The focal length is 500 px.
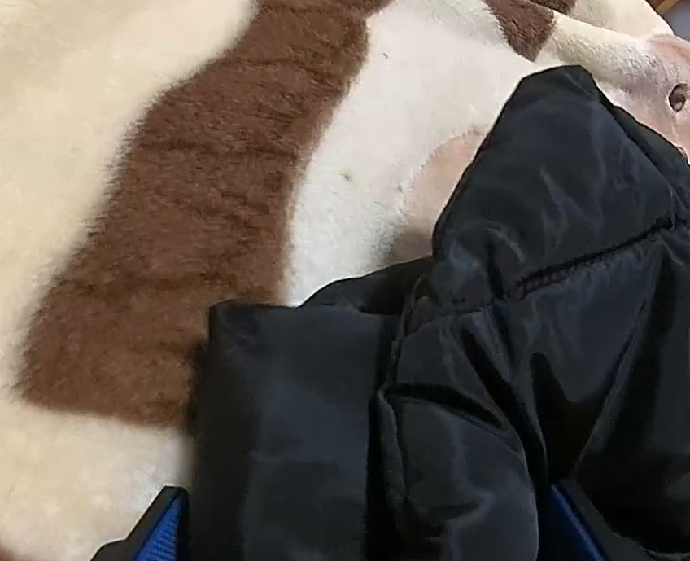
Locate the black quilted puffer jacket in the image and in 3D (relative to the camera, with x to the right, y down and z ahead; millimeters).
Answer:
(614, 365), at (66, 19, 109)

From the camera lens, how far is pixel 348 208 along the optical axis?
17.2 centimetres

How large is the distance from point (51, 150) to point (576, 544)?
16.8 cm

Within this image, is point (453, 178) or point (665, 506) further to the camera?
point (453, 178)

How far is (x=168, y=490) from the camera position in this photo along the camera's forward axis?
94mm

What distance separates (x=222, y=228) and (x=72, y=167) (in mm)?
50

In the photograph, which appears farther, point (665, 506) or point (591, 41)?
point (591, 41)

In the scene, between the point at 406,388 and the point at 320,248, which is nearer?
the point at 406,388

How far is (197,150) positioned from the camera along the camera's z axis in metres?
0.153

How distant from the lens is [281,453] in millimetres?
95

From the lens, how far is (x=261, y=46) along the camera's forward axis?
19.4 cm

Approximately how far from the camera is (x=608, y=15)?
1.264 ft

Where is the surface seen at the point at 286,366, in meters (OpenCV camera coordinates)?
(-0.013, 0.019, 0.107)

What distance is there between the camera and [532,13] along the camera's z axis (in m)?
0.329

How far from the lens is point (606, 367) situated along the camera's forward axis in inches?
4.26

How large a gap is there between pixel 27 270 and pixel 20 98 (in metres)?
0.064

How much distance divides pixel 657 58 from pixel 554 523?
1.574 ft

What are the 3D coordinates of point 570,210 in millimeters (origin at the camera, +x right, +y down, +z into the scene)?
(56, -19, 117)
